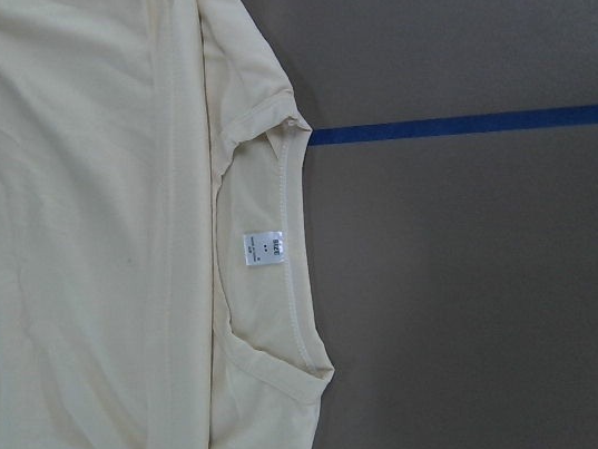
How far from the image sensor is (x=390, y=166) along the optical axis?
30.6cm

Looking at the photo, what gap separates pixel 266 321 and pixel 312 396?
5.4cm

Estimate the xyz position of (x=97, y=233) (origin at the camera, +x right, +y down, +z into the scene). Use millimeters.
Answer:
(-146, 6, 376)

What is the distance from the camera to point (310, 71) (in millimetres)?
324

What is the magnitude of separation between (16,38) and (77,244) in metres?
0.174

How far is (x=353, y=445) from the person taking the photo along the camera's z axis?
31.1 centimetres

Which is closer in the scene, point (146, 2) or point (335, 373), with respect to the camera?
point (335, 373)

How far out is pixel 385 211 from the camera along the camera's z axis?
1.007 ft

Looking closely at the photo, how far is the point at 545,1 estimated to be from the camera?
279mm

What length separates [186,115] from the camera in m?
0.351

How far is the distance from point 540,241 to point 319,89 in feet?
0.516

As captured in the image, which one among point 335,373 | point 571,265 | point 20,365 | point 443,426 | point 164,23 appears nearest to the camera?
point 571,265

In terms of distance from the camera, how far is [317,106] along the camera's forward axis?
12.67 inches

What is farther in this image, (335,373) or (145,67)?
(145,67)

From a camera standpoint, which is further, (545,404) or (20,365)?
(20,365)

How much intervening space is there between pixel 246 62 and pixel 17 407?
0.313 m

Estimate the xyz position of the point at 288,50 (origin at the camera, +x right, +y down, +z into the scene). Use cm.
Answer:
(-0.6, -11.1, 32.9)

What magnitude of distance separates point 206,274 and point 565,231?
21.8 centimetres

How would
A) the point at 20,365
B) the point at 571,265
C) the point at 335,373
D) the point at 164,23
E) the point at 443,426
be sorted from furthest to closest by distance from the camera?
1. the point at 20,365
2. the point at 164,23
3. the point at 335,373
4. the point at 443,426
5. the point at 571,265

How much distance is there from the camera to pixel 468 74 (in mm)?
291

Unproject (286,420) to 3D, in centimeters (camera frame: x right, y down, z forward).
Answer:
(-0.8, 12.3, 32.2)

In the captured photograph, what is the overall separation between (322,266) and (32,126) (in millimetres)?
254

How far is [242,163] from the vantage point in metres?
0.337
